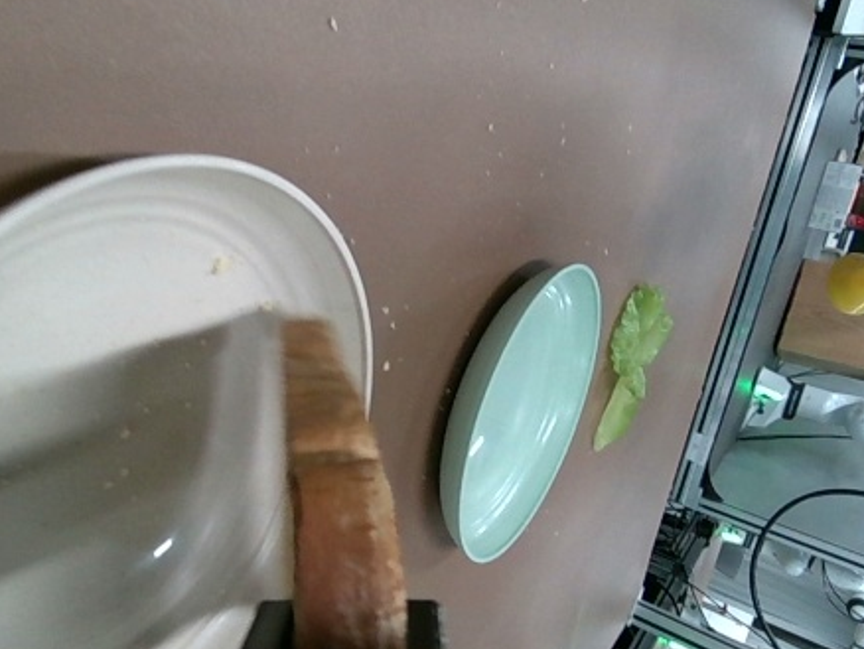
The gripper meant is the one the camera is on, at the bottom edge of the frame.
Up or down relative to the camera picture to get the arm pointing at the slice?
up
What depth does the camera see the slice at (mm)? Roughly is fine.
138 mm
